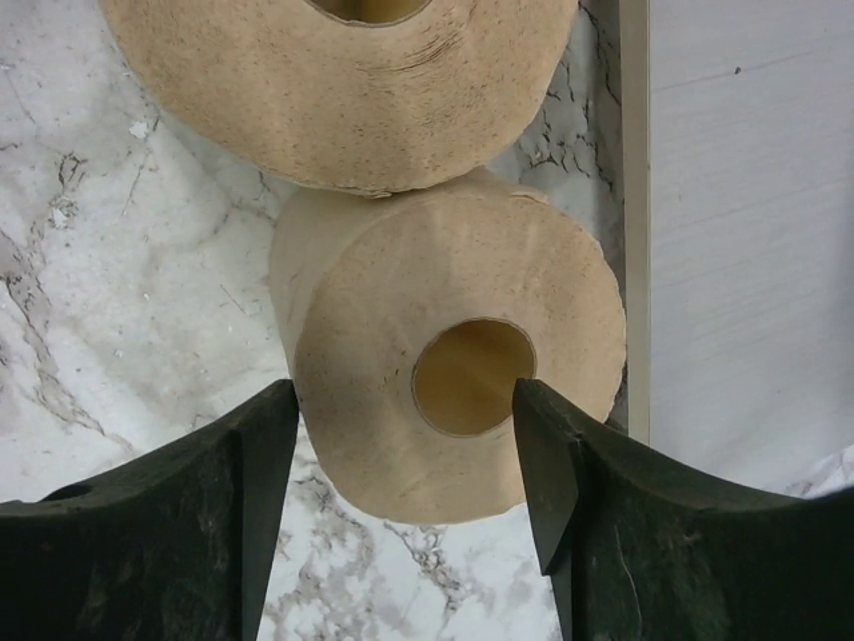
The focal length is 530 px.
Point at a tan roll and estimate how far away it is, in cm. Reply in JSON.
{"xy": [402, 99], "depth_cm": 12.1}
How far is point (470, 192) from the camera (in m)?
0.137
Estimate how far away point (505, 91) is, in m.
0.127
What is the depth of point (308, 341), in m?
0.137
